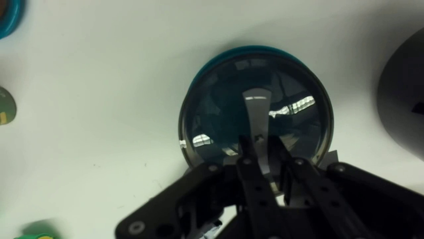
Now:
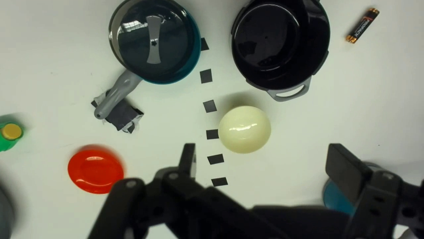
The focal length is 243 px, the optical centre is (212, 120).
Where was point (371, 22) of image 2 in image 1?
out of view
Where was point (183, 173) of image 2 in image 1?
on the gripper
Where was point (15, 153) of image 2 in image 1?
out of view
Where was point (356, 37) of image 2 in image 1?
out of view
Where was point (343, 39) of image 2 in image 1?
out of view
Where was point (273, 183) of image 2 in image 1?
out of view
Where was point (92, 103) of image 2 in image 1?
hidden
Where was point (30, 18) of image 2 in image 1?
[68, 96]
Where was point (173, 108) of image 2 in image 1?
hidden
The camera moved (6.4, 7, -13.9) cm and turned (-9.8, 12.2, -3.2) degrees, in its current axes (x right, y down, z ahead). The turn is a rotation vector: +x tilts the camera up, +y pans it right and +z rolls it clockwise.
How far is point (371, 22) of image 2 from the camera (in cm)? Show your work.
In image 1: out of view, so can't triangulate
Depth ≈ 33.2 cm
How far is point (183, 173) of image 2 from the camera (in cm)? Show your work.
In image 1: it moves with the camera, so can't triangulate
Depth ≈ 11.9 cm
